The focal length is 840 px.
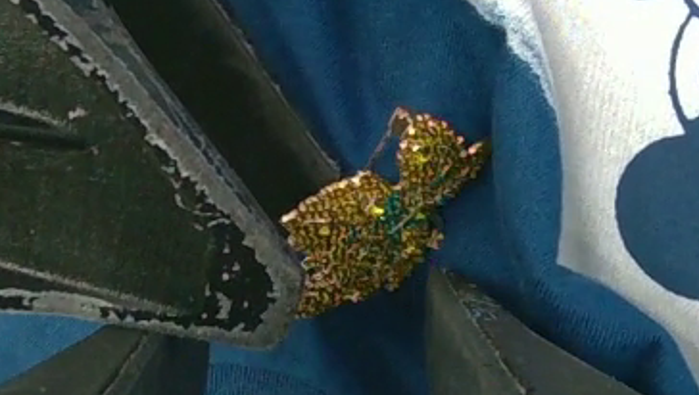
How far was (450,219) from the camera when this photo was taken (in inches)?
6.11

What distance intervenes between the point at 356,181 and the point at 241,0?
0.163 ft

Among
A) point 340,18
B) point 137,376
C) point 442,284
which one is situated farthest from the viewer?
point 340,18

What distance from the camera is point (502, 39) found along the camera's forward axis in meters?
0.150

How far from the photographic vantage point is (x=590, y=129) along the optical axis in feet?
0.489

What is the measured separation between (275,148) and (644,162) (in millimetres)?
65

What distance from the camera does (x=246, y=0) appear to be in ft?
0.541

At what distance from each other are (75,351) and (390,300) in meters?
0.073

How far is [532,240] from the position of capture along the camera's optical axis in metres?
0.143

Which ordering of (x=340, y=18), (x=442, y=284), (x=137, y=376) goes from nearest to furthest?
(x=137, y=376) < (x=442, y=284) < (x=340, y=18)

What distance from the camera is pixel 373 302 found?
16.2 centimetres

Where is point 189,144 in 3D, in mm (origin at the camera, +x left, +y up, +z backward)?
(19, 6, -96)

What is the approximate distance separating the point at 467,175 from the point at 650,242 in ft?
0.110

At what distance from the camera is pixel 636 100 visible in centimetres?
14.6

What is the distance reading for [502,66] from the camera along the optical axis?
0.149 meters

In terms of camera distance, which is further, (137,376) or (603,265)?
(603,265)

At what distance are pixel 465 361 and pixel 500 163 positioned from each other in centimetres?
5.0

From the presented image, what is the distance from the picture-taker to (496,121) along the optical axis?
149mm

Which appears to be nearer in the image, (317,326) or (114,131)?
(114,131)

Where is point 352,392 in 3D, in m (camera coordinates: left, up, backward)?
(-0.001, -0.039, -0.167)

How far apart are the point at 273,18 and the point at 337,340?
6.5 cm

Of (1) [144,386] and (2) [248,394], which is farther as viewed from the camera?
(2) [248,394]

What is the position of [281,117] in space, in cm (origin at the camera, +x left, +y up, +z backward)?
(1.1, 1.2, -12.9)
